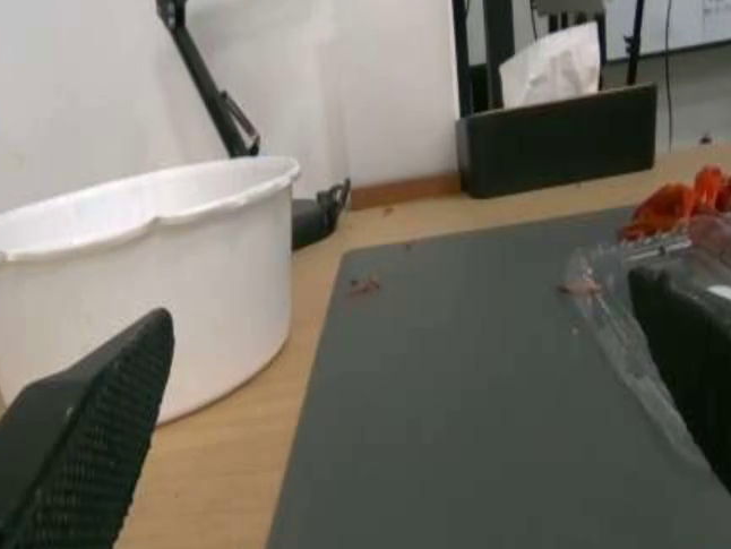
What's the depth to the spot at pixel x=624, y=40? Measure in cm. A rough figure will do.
237 centimetres

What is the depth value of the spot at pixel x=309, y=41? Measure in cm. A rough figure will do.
76 centimetres

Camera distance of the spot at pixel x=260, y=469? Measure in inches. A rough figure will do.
11 inches

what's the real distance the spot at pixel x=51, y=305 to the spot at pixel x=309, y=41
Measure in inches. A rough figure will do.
22 inches

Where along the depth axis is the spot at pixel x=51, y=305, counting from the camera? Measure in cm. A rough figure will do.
28 centimetres

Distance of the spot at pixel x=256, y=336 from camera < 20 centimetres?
no

